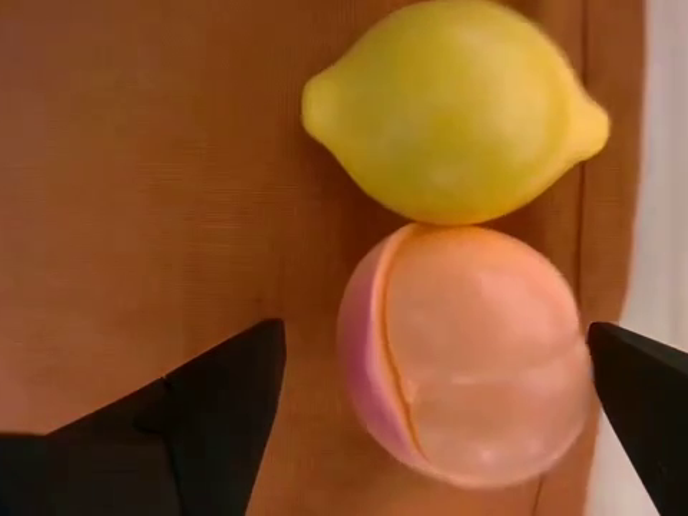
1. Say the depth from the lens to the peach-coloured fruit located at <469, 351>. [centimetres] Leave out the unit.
8.7
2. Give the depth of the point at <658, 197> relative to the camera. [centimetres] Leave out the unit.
11.5
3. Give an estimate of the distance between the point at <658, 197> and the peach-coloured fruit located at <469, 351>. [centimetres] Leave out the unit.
7.4
